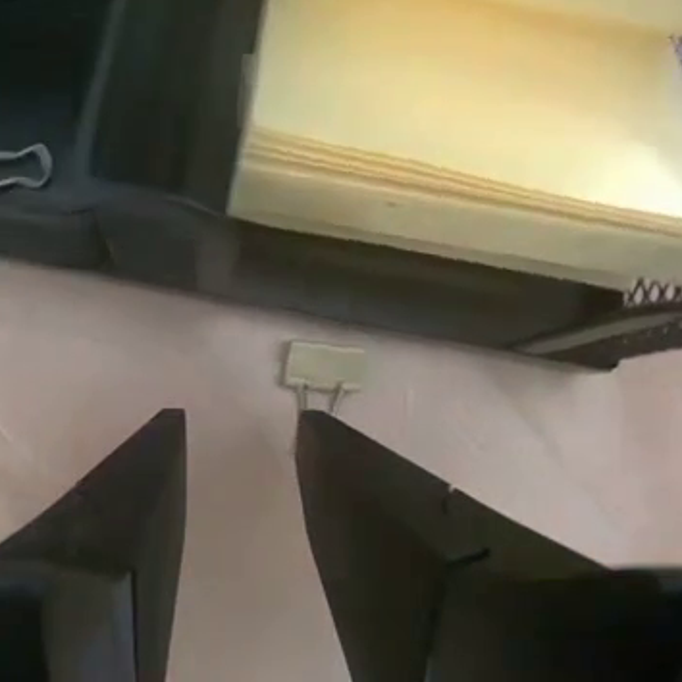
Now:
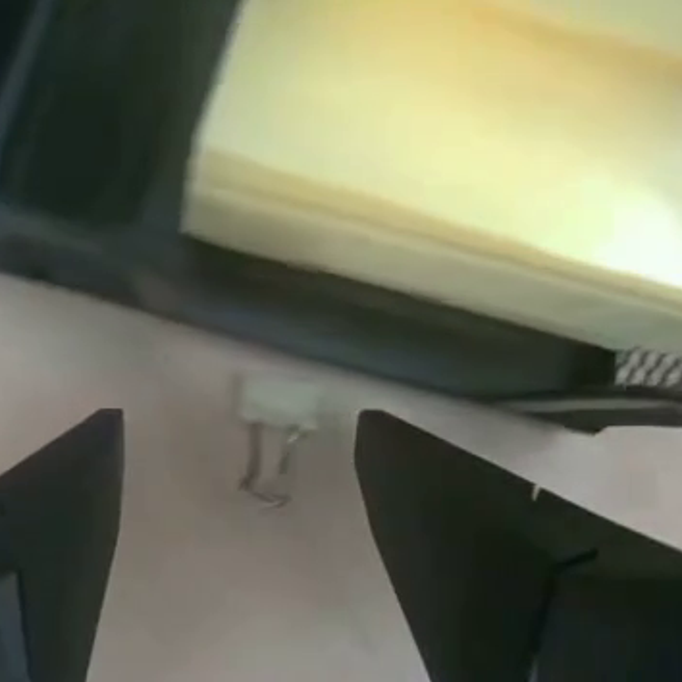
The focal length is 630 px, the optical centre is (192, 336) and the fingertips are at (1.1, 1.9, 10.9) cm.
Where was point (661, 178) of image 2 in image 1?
[646, 128]
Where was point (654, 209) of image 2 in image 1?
[642, 155]
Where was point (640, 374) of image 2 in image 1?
[647, 302]
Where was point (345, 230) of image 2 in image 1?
[376, 194]
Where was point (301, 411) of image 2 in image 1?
[343, 374]
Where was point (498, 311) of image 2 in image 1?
[513, 261]
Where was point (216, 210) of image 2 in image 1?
[260, 187]
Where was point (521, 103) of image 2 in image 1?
[516, 75]
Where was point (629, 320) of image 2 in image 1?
[633, 254]
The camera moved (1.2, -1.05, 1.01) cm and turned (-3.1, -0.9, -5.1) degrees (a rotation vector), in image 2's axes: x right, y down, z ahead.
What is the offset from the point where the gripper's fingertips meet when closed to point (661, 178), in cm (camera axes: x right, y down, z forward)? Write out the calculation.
Same point in image 1: (646, 128)
Lens distortion: small
With the camera's turn undone = (646, 128) rotated by (3.1, 0.9, 5.1) degrees = (688, 130)
Shift in y = 130 - 178 = -48 px
Pixels from centre = 130 - 336 = -206 px
Depth = (focal length · move down - pixels from centre · move ahead) / shift = (630 · (-1.05) - (-206) · 1.01) / (-48) = (-661.5 - (-208.06)) / (-48) = -453.44 / (-48) = 9.4 cm
Right of the camera = (x - centre x) · depth / focal length = (661 - 192) · 9.4 / 630 = 7.0 cm
Down from the camera = (y - centre y) · depth / focal length = (178 - 336) · 9.4 / 630 = -2.4 cm
From the fingertips = (right, down, depth) - fingertips = (7.0, -2.4, 9.4) - (1.1, 1.9, 10.9) = (5.9, -4.3, -1.5) cm
Is that point where the fingertips would close? no
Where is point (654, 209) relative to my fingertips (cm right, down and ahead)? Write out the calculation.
Same point in image 1: (642, 155)
Lens distortion: small
With the camera's turn undone = (642, 155) rotated by (3.1, 0.9, 5.1) degrees = (681, 158)
Shift in y = 158 - 209 = -51 px
Pixels from centre = 158 - 336 = -178 px
Depth = (focal length · move down - pixels from centre · move ahead) / shift = (630 · (-1.05) - (-178) · 1.01) / (-51) = (-661.5 - (-179.78)) / (-51) = -481.72 / (-51) = 9.4 cm
Right of the camera = (x - centre x) · depth / focal length = (654 - 192) · 9.4 / 630 = 6.9 cm
Down from the camera = (y - centre y) · depth / focal length = (209 - 336) · 9.4 / 630 = -1.9 cm
From the fingertips = (right, down, depth) - fingertips = (6.9, -1.9, 9.4) - (1.1, 1.9, 10.9) = (5.8, -3.8, -1.5) cm
Is that point where the fingertips would close? no
